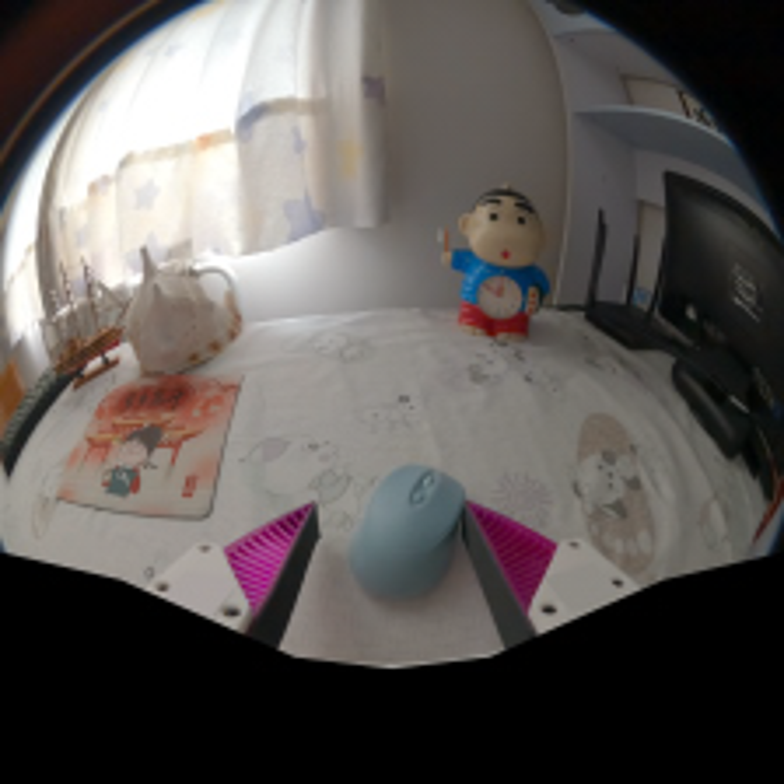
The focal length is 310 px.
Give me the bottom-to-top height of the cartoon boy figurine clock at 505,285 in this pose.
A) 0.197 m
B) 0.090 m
A)
